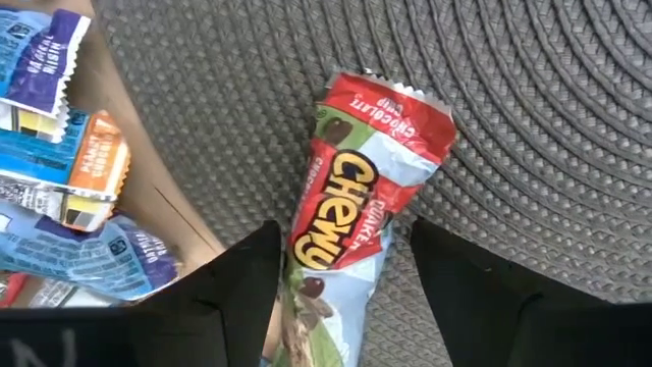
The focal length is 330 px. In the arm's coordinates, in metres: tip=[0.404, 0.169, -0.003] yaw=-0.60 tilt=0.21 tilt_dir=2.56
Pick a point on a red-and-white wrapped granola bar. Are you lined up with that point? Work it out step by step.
Red-and-white wrapped granola bar: at (356, 194)
Where the gripper would land: (356, 236)
Error right in the picture ≈ 0.002 m
Error up in the picture ≈ 0.023 m
Picture right, in the arm's axes = (cos(yaw), sin(yaw)) = (cos(-0.60), sin(-0.60)) = (0.825, -0.565)
Picture up, in the arm's axes = (-sin(yaw), cos(yaw)) = (0.565, 0.825)
Move = error right · picture right + error up · picture up = 0.002 · (0.825, -0.565) + 0.023 · (0.565, 0.825) = (0.015, 0.018) m
Goal = tip + move = (0.404, 0.169) + (0.015, 0.018) = (0.419, 0.187) m
Length of the move = √(0.015² + 0.018²) = 0.023 m
Lined up (within 0.02 m)? 0.023 ≥ 0.02, so no
